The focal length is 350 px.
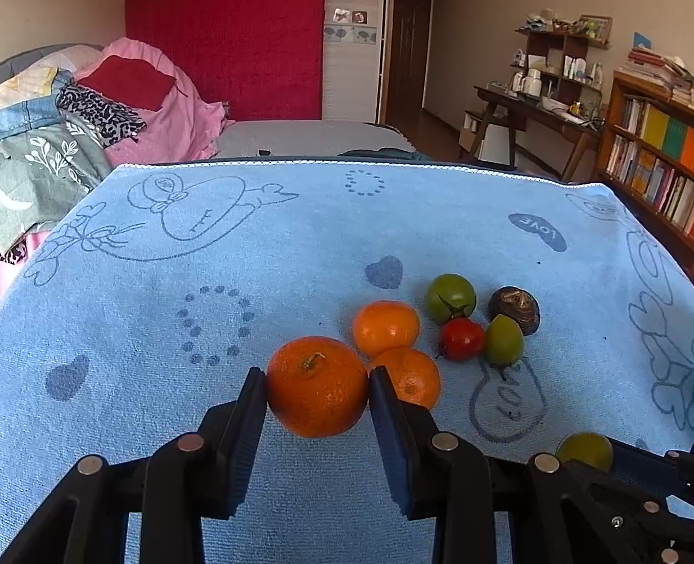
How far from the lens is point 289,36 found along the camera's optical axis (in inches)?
90.19

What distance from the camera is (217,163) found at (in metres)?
0.42

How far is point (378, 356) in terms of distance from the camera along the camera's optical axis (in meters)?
0.17

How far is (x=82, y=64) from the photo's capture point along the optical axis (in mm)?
1130

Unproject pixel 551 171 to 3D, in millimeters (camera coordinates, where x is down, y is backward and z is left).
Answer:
(-775, -2042, -1455)

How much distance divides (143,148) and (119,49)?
1112 millimetres

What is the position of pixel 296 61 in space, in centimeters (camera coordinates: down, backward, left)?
(-183.1, -242.4, 37.8)

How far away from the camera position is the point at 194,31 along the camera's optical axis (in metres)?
2.14

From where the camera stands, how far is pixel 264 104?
258.5cm

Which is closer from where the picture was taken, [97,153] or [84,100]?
[97,153]

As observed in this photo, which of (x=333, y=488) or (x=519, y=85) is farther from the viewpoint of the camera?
(x=519, y=85)

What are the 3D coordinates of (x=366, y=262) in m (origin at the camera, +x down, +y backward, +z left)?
(-0.015, -0.270, -0.016)

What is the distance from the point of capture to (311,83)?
2.56 m

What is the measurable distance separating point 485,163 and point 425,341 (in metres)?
2.86

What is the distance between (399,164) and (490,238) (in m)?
0.20

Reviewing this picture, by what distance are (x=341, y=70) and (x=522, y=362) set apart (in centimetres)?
326.4

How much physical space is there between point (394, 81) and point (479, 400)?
549.3cm

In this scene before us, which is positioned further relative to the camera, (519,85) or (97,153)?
(519,85)

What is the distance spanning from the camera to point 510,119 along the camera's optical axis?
2.40 meters

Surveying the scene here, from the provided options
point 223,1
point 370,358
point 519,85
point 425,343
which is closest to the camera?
point 370,358

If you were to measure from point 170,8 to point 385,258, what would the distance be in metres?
3.26

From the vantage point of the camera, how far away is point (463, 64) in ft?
11.08

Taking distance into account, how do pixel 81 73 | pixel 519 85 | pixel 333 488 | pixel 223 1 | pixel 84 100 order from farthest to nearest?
pixel 223 1
pixel 519 85
pixel 81 73
pixel 84 100
pixel 333 488
